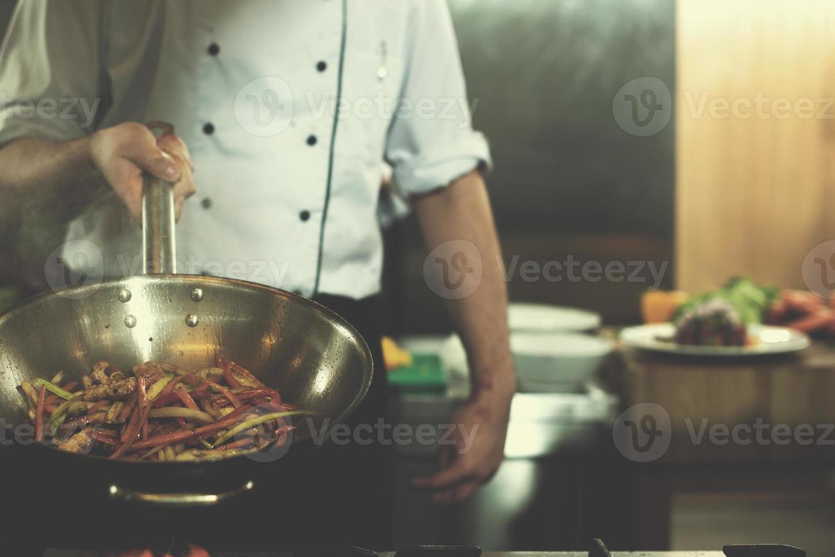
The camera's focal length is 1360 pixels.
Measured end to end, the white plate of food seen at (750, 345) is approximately 0.29 metres.
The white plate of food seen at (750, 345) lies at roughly 2.01 metres from the camera.
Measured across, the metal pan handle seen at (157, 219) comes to 0.03 metres.
